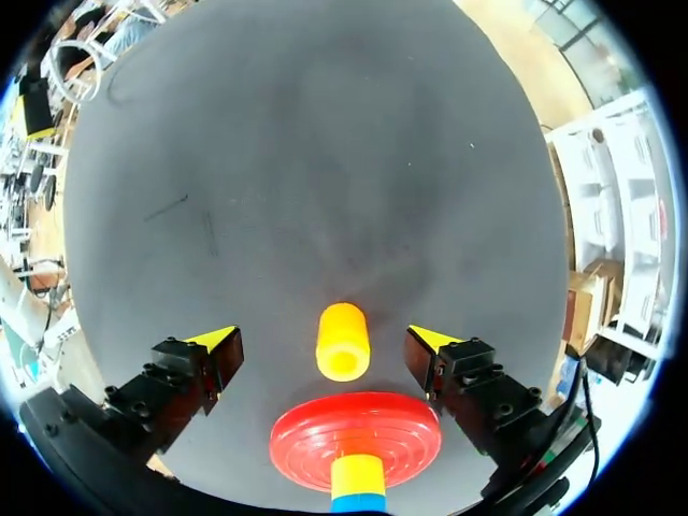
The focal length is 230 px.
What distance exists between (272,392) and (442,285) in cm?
15.8

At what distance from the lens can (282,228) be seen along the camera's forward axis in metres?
0.15

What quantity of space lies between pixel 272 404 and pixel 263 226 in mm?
151

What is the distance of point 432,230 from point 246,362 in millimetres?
171

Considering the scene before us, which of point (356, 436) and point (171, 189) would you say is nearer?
point (356, 436)

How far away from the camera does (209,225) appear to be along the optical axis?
0.495ft

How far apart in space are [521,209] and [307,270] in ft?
0.58

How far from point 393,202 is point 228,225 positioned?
0.12 m

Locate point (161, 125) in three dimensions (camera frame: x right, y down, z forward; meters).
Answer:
(-0.163, -0.121, 0.147)

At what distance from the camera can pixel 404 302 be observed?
0.480 feet

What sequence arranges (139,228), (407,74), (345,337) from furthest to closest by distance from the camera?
1. (139,228)
2. (407,74)
3. (345,337)

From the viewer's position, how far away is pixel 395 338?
0.15 metres

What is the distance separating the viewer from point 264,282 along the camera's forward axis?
15.1cm

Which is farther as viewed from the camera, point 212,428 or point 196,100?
point 212,428

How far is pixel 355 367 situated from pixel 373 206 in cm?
9.6

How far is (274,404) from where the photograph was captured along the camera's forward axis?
160 millimetres

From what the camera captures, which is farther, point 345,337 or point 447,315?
point 447,315

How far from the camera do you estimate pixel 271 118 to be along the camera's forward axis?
0.464 ft

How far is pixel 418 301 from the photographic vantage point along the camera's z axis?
14.6cm

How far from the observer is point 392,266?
0.475ft

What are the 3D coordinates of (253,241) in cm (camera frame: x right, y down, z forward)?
(-5.4, -0.7, 15.0)

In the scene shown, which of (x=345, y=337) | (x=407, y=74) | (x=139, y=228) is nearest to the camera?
(x=345, y=337)

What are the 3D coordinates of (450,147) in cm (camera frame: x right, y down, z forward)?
(8.6, -7.4, 13.5)
